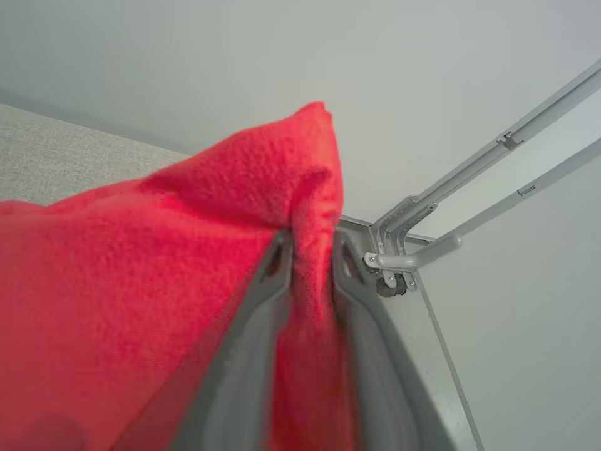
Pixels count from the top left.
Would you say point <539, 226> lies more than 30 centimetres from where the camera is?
Yes.
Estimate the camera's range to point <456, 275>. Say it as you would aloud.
Seventy-nine centimetres.
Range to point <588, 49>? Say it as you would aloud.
Fifty-three centimetres.
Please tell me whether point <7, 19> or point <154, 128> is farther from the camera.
Point <154, 128>.
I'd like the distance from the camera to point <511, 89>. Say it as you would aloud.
Sixty centimetres.
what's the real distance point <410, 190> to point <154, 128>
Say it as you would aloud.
Sixty-three centimetres.
